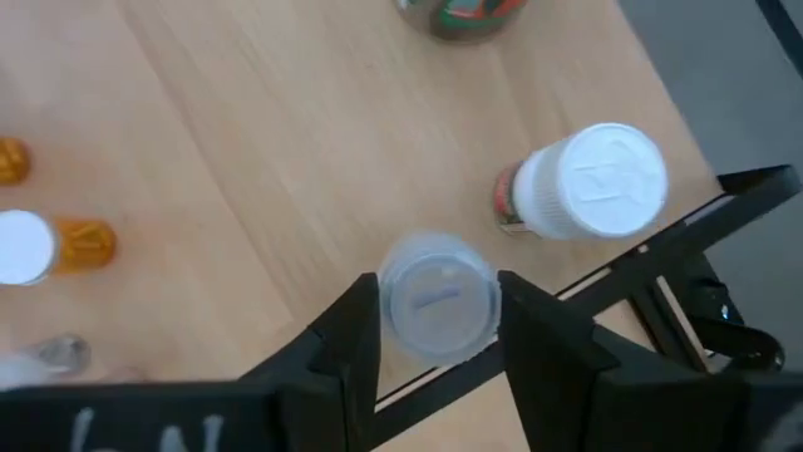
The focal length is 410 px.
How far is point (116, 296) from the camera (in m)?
0.316
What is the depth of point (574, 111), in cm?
33.7
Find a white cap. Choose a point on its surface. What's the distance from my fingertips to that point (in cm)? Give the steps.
Where the fingertips would meet: pixel (441, 296), depth ~ 10.9 cm
White cap: pixel (29, 244), depth ~ 25.0 cm
Forward = object depth - fingertip depth = 25.0 - 10.9 = 14.1 cm
Right of the fingertips ~ -24.2 cm
Down from the fingertips ~ -0.8 cm
Distance = sqrt(forward**2 + right**2 + down**2) = sqrt(14.1**2 + (-24.2)**2 + (-0.8)**2) = 28.0 cm
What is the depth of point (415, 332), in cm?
10.7
